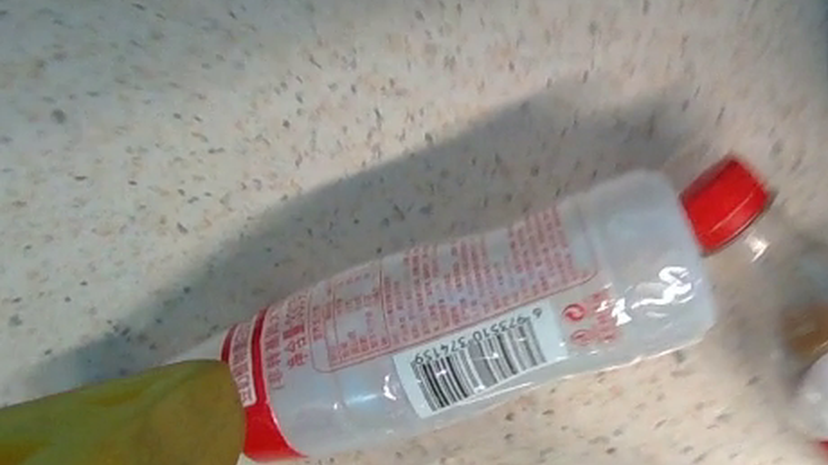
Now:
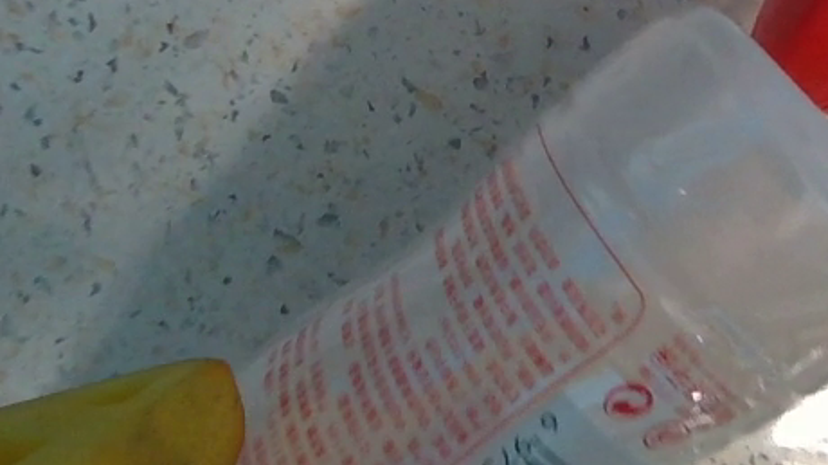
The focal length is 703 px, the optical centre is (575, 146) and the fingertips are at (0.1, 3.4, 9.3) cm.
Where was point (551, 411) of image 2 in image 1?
[540, 307]
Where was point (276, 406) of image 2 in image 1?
[410, 270]
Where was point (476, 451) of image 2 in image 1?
[500, 315]
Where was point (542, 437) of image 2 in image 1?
[531, 318]
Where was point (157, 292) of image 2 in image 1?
[315, 212]
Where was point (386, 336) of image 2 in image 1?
[474, 256]
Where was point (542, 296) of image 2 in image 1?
[555, 257]
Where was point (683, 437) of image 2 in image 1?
[589, 340]
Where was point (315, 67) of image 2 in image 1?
[454, 130]
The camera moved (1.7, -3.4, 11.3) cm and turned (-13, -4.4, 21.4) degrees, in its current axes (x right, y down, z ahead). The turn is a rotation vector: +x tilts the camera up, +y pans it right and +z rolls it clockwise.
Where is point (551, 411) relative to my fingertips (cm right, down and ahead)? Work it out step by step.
Match in image 1: (540, 307)
Lens distortion: small
With the camera's turn undone = (540, 307) rotated by (13, 4.4, -21.4) degrees = (624, 140)
Disparity in y = 140 - 411 = -271 px
Pixels from centre = 140 - 146 = -6 px
Depth = (focal length * move down - pixels from centre * move ahead) / disparity = (703 * (-3.4) - (-6) * 11.3) / (-271) = (-2390.2 - (-67.8)) / (-271) = -2322.4 / (-271) = 8.6 cm
Right of the camera = (x - centre x) * depth / focal length = (551 - 575) * 8.6 / 703 = -0.3 cm
Down from the camera = (y - centre y) * depth / focal length = (411 - 146) * 8.6 / 703 = 3.2 cm
Offset = (right, down, depth) - fingertips = (-0.3, 3.2, 8.6) - (0.1, 3.4, 9.3) = (-0.4, -0.2, -0.7) cm
Between the fingers? yes
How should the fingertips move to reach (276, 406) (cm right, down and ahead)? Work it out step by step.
Match in image 1: (410, 270)
Lens distortion: small
With the camera's turn undone = (410, 270) rotated by (13, 4.4, -21.4) degrees = (493, 152)
Disparity in y = 152 - 406 = -254 px
Pixels from centre = 152 - 146 = 6 px
Depth = (focal length * move down - pixels from centre * move ahead) / disparity = (703 * (-3.4) - 6 * 11.3) / (-254) = (-2390.2 - 67.8) / (-254) = -2458 / (-254) = 9.7 cm
Right of the camera = (x - centre x) * depth / focal length = (276 - 575) * 9.7 / 703 = -4.1 cm
Down from the camera = (y - centre y) * depth / focal length = (406 - 146) * 9.7 / 703 = 3.6 cm
Offset = (right, down, depth) - fingertips = (-4.1, 3.6, 9.7) - (0.1, 3.4, 9.3) = (-4.2, 0.2, 0.4) cm
Between the fingers? maybe
